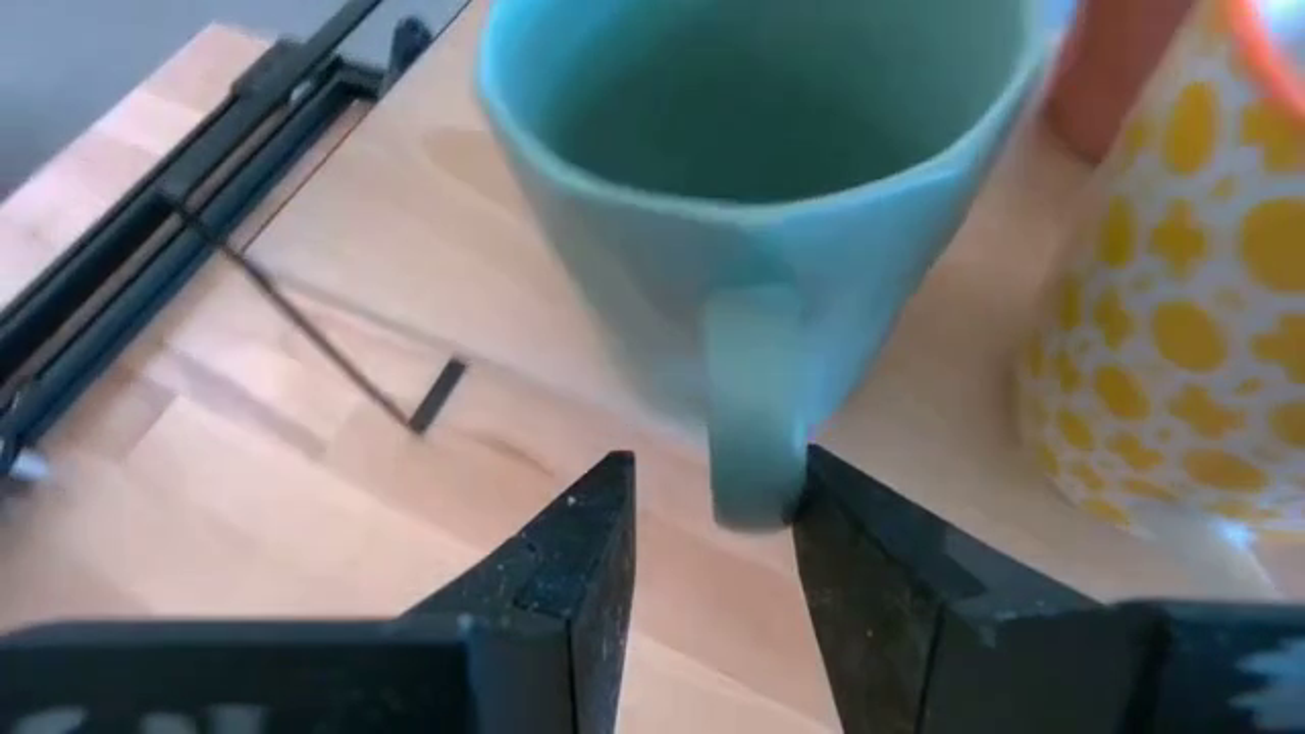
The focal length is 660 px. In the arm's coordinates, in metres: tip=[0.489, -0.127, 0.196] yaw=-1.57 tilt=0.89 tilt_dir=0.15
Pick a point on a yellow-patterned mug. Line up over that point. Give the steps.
Yellow-patterned mug: at (1181, 306)
Spot straight below the gripper: (715, 482)
Gap right in the picture ≈ 0.071 m
Gap up in the picture ≈ 0.019 m
Picture right, in the arm's axes = (cos(yaw), sin(yaw)) = (cos(-1.57), sin(-1.57)) = (0.001, -1.000)
Picture up, in the arm's axes = (-sin(yaw), cos(yaw)) = (1.000, 0.001)
Move = gap right · picture right + gap up · picture up = 0.071 · (0.001, -1.000) + 0.019 · (1.000, 0.001) = (0.019, -0.071) m
Goal = tip + move = (0.489, -0.127) + (0.019, -0.071) = (0.508, -0.198) m
Distance to move = √(0.019² + (-0.071)²) = 0.073 m
Already lined up (within 0.02 m)? 0.073 ≥ 0.02, so no
